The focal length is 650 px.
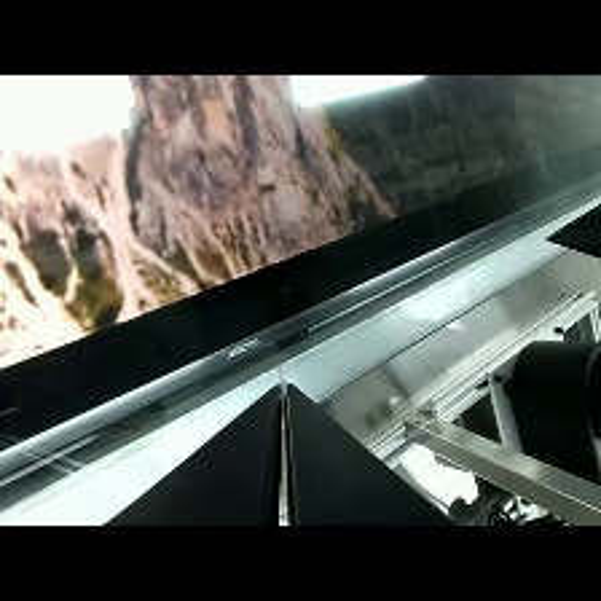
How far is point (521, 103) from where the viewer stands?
68.8 centimetres

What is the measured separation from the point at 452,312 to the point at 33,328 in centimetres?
35.4

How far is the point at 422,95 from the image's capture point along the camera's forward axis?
1.914 feet

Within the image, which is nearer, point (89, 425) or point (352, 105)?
point (89, 425)

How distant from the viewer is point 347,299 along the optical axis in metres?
0.51

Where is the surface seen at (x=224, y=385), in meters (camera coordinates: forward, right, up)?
(0.431, -0.038, -0.049)

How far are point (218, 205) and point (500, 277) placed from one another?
31.6 centimetres

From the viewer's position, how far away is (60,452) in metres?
0.36

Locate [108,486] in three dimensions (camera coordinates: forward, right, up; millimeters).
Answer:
(375, -100, -103)

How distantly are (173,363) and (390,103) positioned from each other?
0.995 ft

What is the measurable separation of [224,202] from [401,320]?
178 mm

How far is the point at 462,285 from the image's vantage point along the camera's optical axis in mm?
584

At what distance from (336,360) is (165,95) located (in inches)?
8.67

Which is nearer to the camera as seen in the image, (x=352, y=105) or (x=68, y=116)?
(x=68, y=116)

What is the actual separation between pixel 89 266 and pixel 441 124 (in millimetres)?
372

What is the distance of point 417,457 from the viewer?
1.650 ft

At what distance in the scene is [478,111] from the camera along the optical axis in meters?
0.64

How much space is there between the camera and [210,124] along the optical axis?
17.30 inches

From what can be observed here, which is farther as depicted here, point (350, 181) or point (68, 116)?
point (350, 181)

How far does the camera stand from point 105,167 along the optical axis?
0.39 meters

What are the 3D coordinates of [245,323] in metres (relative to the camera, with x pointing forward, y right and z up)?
(0.452, -0.025, -0.009)
